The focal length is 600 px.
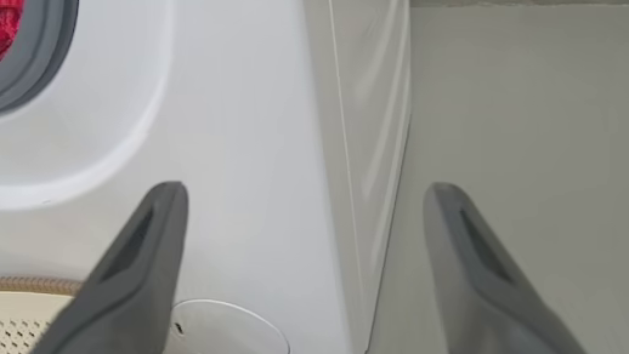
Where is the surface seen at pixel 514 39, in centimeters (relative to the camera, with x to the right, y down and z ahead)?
(30.7, -21.1, 90.9)

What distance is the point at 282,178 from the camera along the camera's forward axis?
0.352 m

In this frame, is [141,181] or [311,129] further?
[141,181]

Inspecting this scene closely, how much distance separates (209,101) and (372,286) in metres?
0.280

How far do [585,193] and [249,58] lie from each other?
0.505m

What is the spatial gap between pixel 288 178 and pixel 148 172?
0.312 feet

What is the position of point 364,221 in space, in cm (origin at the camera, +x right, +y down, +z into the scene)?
(3.8, 3.5, 47.0)

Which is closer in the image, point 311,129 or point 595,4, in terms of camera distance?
point 311,129

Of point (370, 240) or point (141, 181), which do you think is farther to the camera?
point (370, 240)

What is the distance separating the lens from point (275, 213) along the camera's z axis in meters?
0.376

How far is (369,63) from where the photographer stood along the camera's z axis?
0.441 meters

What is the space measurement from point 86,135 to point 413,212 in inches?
15.21

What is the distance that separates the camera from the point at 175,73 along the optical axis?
315 mm

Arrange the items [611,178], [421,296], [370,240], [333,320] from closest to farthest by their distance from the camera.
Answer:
[333,320], [370,240], [421,296], [611,178]

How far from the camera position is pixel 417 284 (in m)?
0.606

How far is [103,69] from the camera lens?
35.1cm

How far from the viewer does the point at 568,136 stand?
0.742m

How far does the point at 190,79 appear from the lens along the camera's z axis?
1.038 feet

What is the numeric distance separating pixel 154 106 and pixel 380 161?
0.247m

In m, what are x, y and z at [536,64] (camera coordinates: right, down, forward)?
(0.318, -0.160, 0.853)

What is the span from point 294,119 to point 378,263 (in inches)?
11.06

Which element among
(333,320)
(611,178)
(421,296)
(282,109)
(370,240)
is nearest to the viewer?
(282,109)

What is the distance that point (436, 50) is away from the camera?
3.005ft
